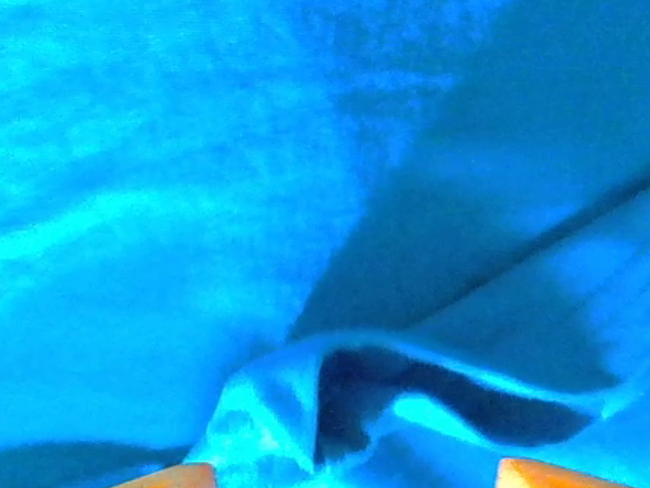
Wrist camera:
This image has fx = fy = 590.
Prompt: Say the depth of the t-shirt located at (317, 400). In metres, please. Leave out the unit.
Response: 0.135

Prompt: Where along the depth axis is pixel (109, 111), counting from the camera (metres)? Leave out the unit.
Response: 0.138

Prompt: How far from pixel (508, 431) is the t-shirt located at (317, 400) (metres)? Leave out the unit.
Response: 0.048

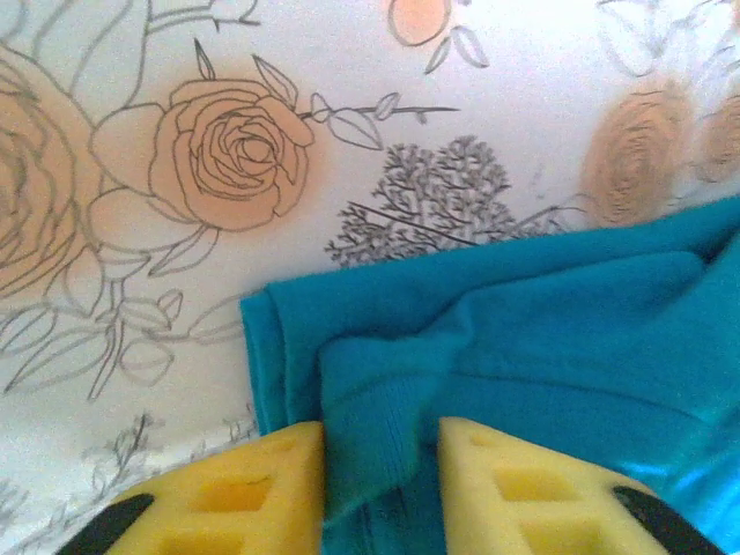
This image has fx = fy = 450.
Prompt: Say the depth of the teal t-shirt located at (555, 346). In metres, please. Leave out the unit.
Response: 0.108

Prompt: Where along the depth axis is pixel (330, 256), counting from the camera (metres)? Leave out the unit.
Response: 0.093

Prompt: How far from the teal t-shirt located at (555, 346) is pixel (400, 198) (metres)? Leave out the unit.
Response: 0.052

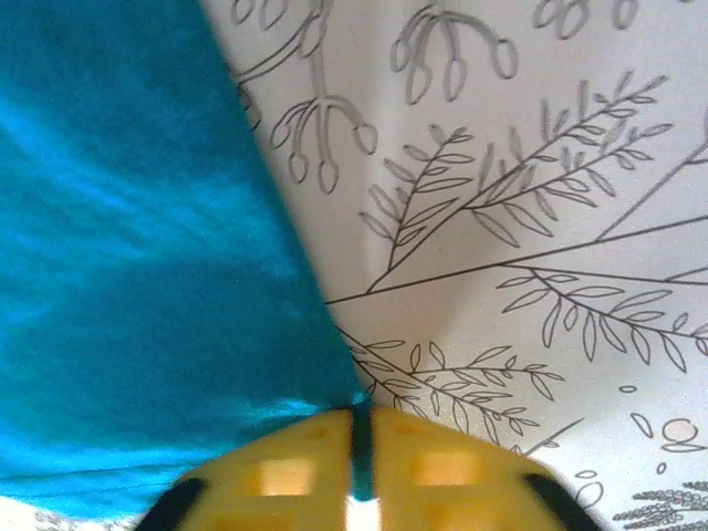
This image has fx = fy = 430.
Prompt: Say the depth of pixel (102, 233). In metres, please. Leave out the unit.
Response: 0.081

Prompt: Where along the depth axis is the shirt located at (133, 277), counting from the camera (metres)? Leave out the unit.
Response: 0.085

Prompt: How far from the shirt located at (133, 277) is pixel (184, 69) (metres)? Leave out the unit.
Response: 0.041

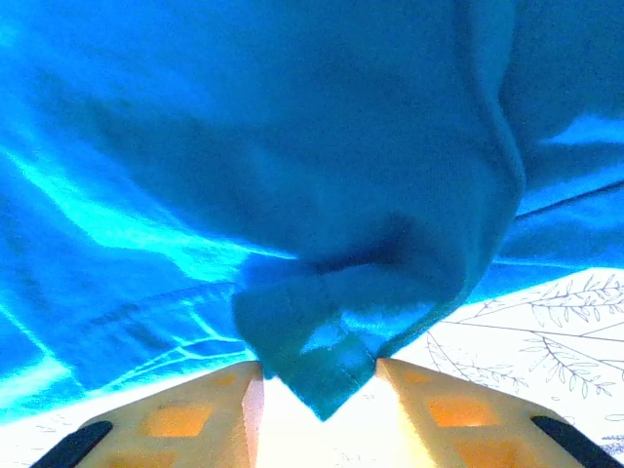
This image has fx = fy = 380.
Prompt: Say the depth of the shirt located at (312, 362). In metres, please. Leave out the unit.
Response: 0.109

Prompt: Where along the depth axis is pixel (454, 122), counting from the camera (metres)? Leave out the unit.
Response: 0.093

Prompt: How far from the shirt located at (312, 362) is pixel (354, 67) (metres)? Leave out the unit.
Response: 0.079

